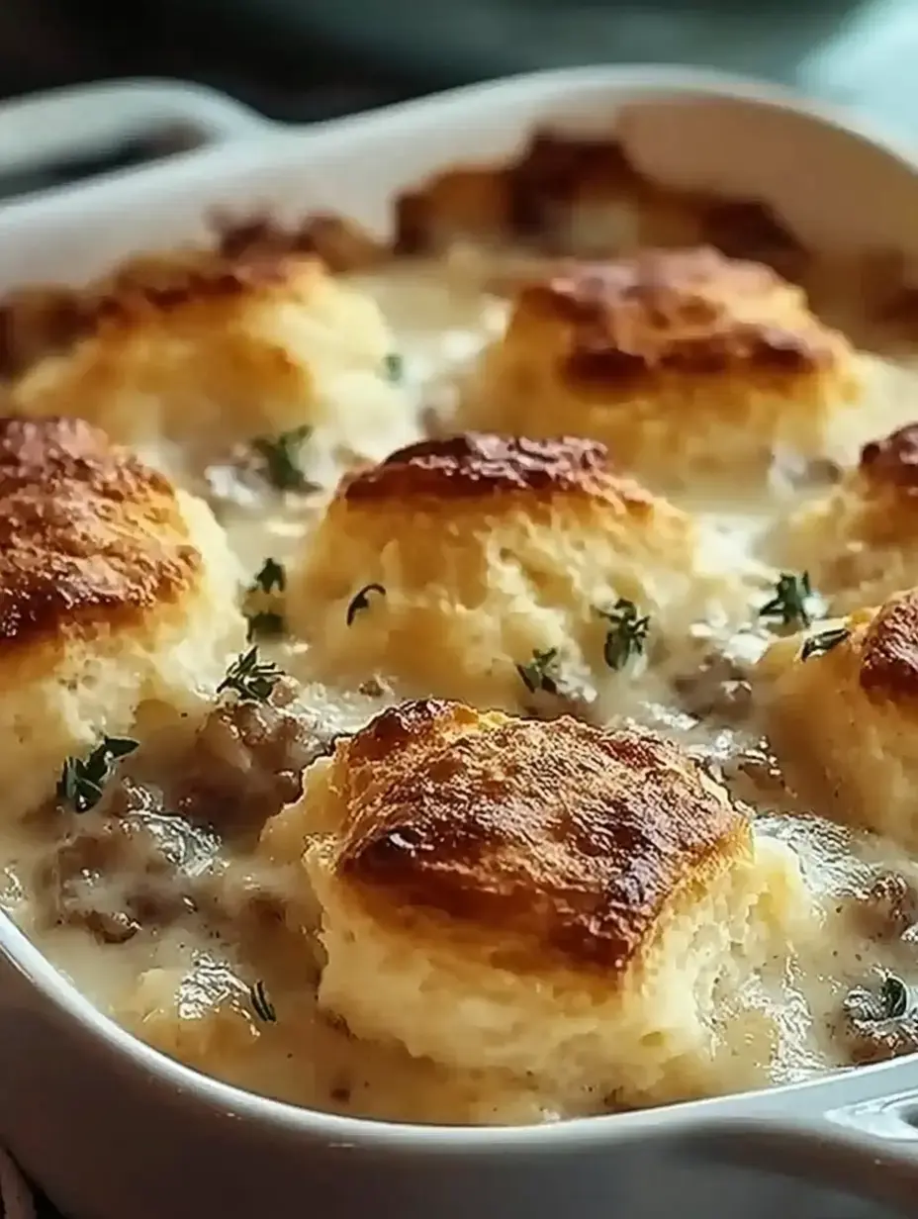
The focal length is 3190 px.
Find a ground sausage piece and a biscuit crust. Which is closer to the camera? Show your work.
Ground sausage piece: pixel (246, 762), depth ≈ 47.1 cm
Biscuit crust: pixel (531, 833), depth ≈ 42.0 cm
Compare the depths: 42.0 < 47.1
Closer to the camera: biscuit crust
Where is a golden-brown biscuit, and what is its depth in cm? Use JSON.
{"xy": [536, 898], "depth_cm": 41.0}
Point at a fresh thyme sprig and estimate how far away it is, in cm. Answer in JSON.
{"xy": [266, 603], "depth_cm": 50.7}
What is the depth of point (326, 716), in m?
0.482
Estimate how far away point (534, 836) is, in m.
0.419
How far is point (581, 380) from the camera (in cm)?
54.4
